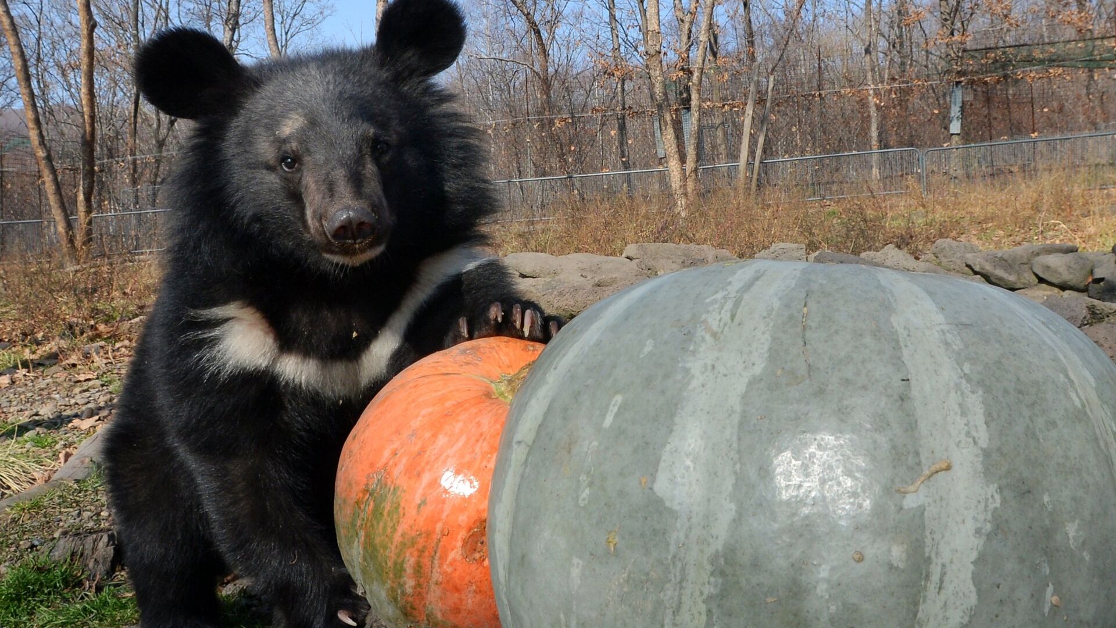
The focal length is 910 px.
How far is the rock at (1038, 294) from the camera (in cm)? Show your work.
Edge pixels: (1014, 293), (1062, 291)
Real size ≈ 34.0 cm
Size in pixels = √((1062 − 1014)² + (293 − 291)²) = 48 px
Depth = focal length × real size / size in pixels = 910 × 34.0 / 48 = 644.6 cm
